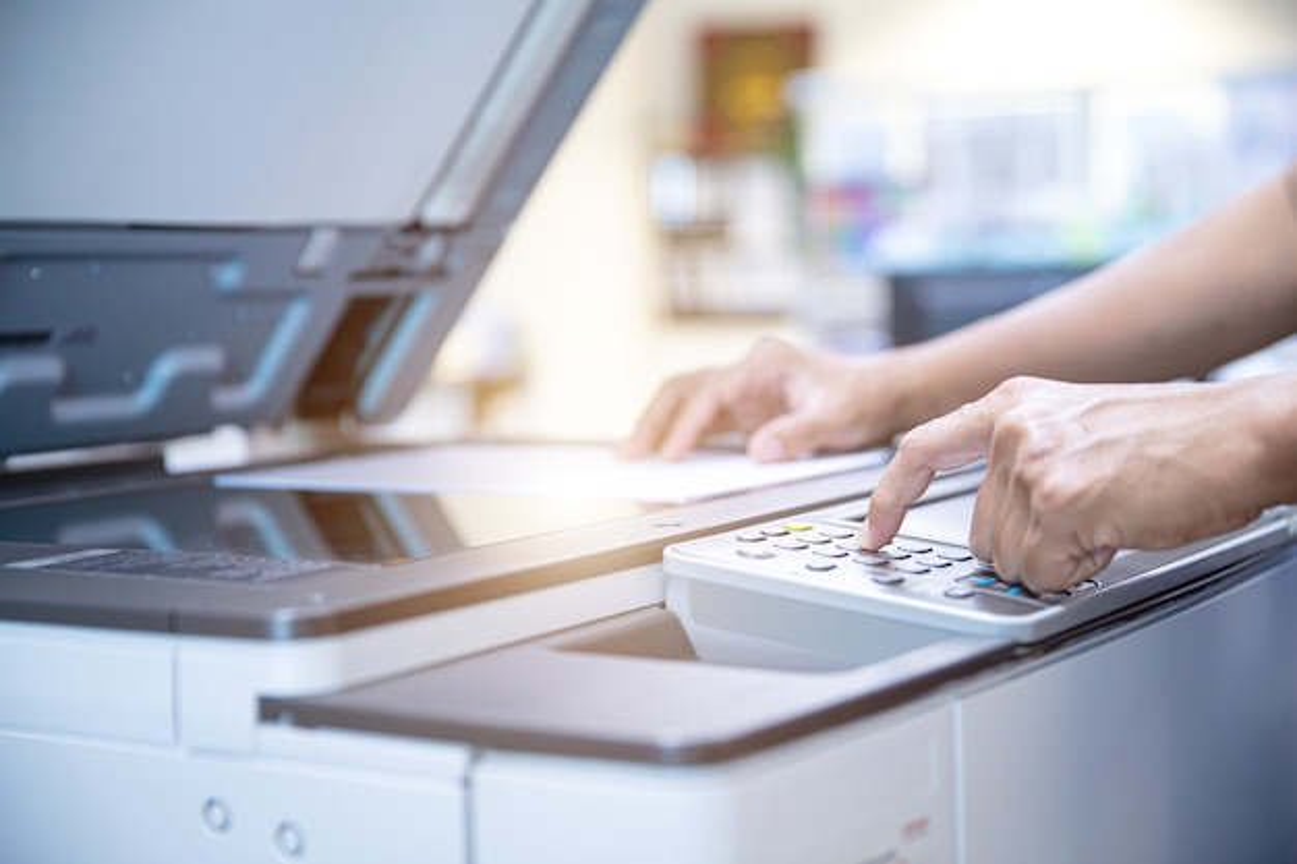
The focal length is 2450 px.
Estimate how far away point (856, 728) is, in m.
0.722
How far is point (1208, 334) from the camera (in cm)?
112.0
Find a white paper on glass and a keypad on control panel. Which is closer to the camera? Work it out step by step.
White paper on glass: pixel (545, 469), depth ≈ 109.5 cm
Keypad on control panel: pixel (887, 560), depth ≈ 83.3 cm
Depths: 83.3 < 109.5
Closer: keypad on control panel
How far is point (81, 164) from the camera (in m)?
1.002
